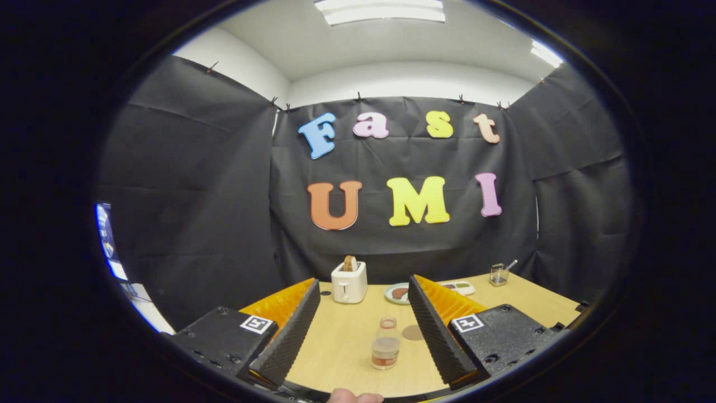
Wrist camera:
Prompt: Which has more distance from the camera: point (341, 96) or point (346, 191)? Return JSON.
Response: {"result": "point (341, 96)"}

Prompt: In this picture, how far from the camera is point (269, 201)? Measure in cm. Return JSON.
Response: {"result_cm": 106.4}

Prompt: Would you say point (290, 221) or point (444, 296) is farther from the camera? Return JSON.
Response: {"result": "point (290, 221)"}

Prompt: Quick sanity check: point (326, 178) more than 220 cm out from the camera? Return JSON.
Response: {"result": false}

